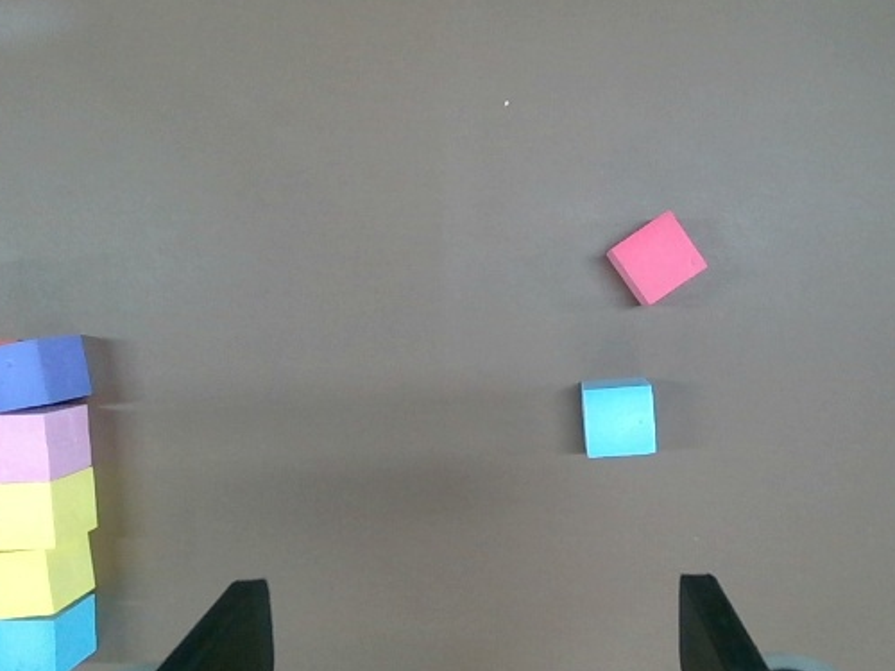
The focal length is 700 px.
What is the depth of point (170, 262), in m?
0.668
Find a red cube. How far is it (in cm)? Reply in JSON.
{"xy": [656, 254], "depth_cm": 58.7}
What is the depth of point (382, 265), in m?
0.657
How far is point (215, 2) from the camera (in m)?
0.650
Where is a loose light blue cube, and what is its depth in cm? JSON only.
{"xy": [618, 419], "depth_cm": 59.7}
